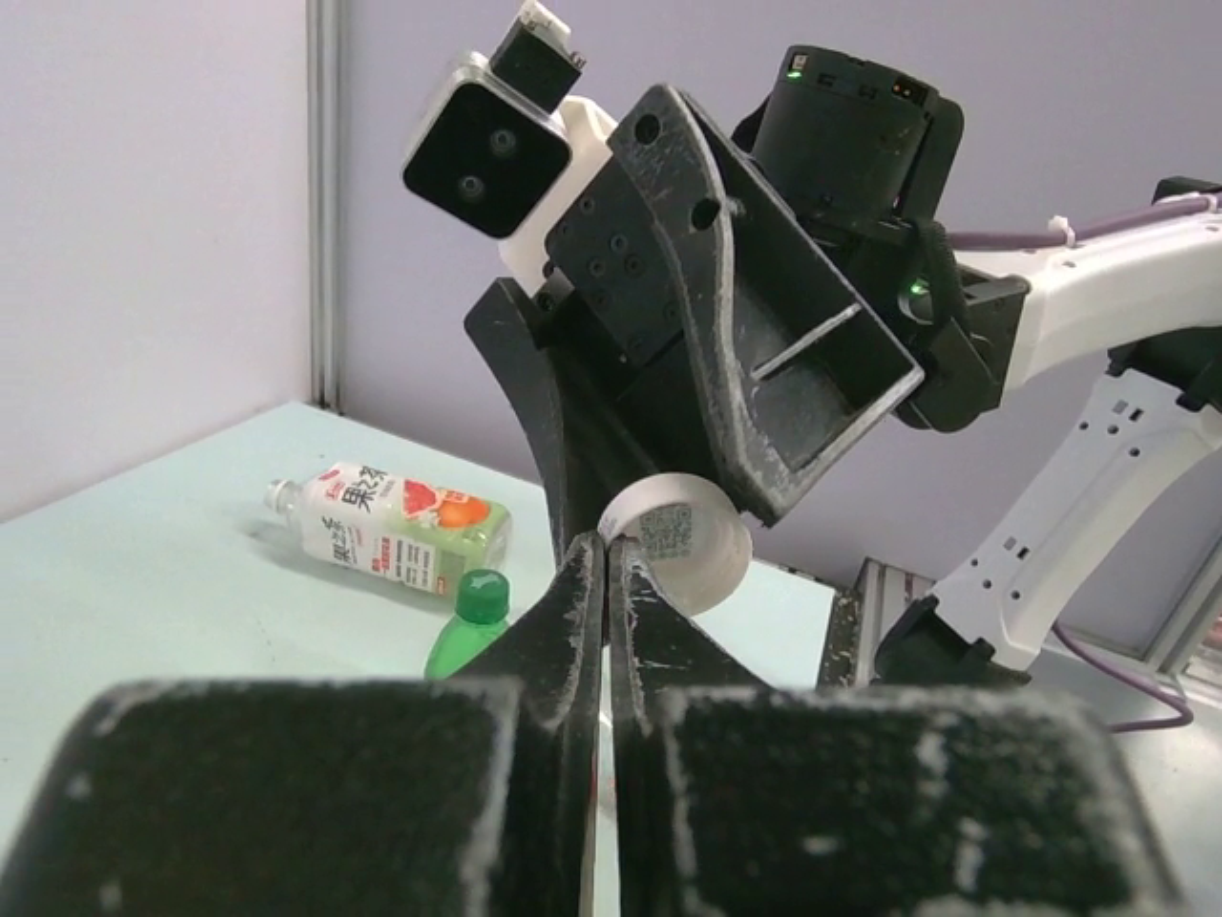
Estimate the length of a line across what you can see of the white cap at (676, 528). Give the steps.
True span ≈ 3.0 cm
Endpoints: (631, 485), (737, 585)
Span in pixels = √((737 − 631)² + (585 − 485)²) = 146 px
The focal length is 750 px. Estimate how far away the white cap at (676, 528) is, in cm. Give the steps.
Depth = focal length × true span ÷ span in pixels = 750 × 3.0 ÷ 146 = 15.4 cm
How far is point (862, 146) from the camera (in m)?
0.246
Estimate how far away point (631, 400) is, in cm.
22.0
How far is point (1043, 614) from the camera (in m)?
0.470
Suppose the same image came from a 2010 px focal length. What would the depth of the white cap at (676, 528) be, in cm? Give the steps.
Depth = focal length × true span ÷ span in pixels = 2010 × 3.0 ÷ 146 = 41.3 cm
